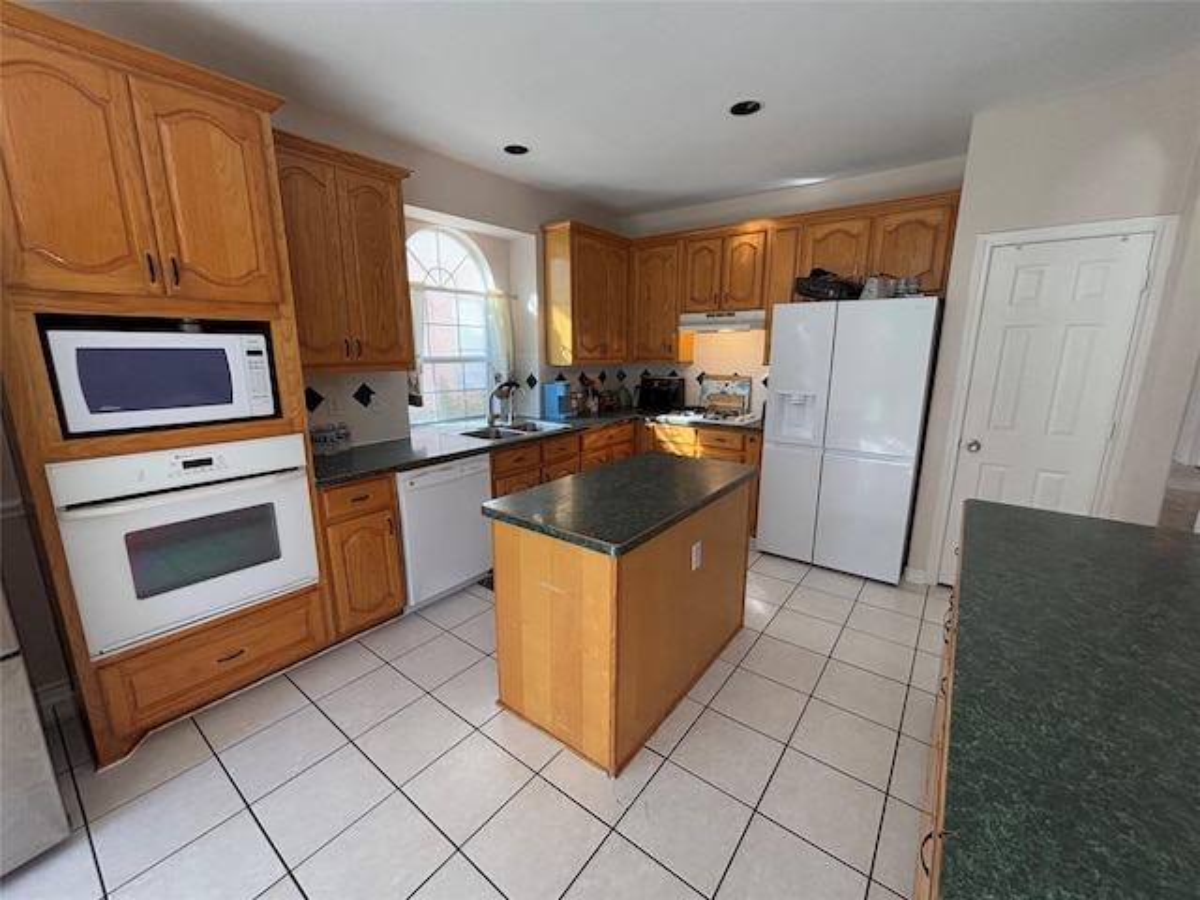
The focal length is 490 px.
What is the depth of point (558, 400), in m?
3.96
